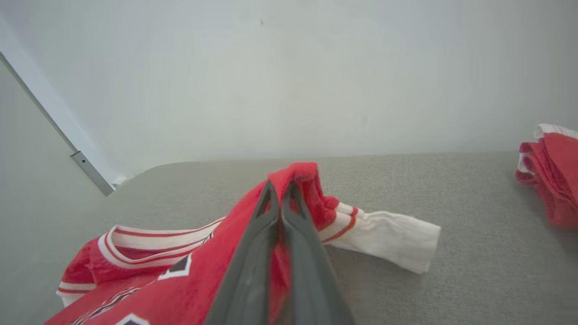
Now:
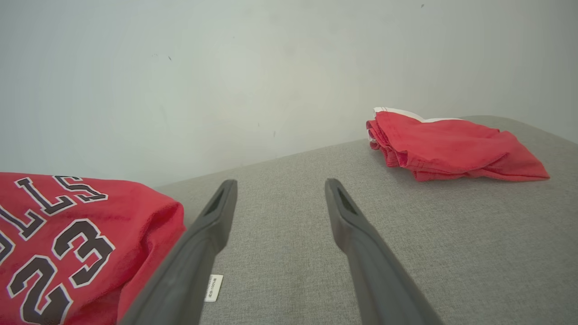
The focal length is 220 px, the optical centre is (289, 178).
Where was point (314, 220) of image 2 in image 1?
[428, 280]
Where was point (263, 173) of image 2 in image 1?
[352, 179]
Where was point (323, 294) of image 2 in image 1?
out of view
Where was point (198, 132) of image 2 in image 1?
[280, 109]
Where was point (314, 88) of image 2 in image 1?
[433, 71]
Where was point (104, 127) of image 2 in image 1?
[191, 92]
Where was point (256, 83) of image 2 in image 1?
[358, 58]
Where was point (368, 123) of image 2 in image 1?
[526, 145]
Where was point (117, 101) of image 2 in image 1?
[205, 68]
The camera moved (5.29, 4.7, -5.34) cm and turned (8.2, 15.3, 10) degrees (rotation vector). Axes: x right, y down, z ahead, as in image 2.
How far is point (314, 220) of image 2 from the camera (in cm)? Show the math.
Match in image 1: (428, 280)
Lens distortion: small
With the camera's turn undone = (428, 280) rotated by (-8.2, -15.3, -10) degrees = (379, 284)
Disparity in x = 379 - 314 = 65 px
Pixels from centre = 379 - 289 = 90 px
Depth = (focal length * move right - pixels from centre * move ahead) / disparity = (220 * 5.29 - 90 * (-5.34)) / 65 = (1163.8 - (-480.6)) / 65 = 1644.4 / 65 = 25.3 cm
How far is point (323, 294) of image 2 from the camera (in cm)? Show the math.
Match in image 1: out of view, so can't triangulate
Estimated depth ~ 17.4 cm
